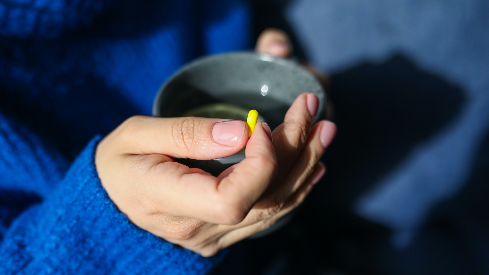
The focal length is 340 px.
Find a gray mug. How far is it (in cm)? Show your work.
Pixel: (234, 93)
Opposite edges: (154, 107), (315, 80)
Size in the image = √((315 − 154)² + (107 − 80)²) = 163 px
Actual size ≈ 10.3 cm
Distance from the camera = focal length × actual size ÷ size in the image = 340 × 10.3 ÷ 163 = 21.5 cm
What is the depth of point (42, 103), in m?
0.22
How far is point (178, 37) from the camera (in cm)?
29.8
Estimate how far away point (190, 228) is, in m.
0.16
